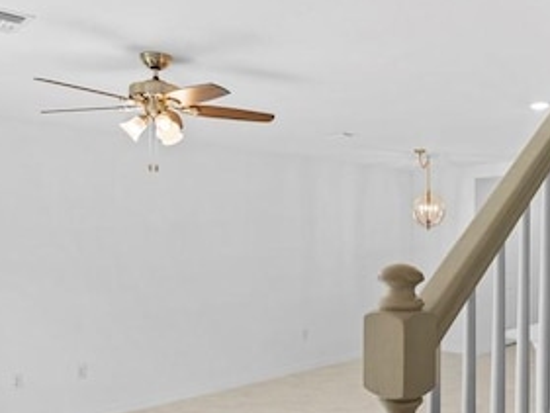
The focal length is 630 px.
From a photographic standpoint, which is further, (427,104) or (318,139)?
(318,139)

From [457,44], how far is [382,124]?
6.92 feet

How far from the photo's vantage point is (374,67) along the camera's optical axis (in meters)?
3.45

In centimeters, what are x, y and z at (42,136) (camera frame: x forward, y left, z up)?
(537, 180, 55)

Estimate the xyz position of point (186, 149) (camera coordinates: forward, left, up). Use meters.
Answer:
(6.17, 0.79, 0.53)

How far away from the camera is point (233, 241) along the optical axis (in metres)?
6.48

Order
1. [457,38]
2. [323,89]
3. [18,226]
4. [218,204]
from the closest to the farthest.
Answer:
[457,38] → [323,89] → [18,226] → [218,204]

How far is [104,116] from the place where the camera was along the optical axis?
16.3 ft

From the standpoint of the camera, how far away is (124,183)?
5799 mm

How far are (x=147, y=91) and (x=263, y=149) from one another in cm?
348

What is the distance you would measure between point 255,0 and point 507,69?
158 centimetres

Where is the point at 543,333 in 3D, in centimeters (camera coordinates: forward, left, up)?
(131, -60, -28)

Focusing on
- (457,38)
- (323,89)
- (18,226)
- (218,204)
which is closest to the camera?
(457,38)

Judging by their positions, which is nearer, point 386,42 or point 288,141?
point 386,42

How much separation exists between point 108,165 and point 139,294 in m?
1.17

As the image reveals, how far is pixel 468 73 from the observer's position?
3.50m

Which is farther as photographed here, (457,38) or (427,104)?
(427,104)

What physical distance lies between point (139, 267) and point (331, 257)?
7.64 feet

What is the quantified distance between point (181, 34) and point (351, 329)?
5110mm

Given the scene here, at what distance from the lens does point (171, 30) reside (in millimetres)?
2987

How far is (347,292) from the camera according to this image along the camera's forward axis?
291 inches

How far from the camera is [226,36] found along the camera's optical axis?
9.99ft

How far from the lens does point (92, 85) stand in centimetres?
407
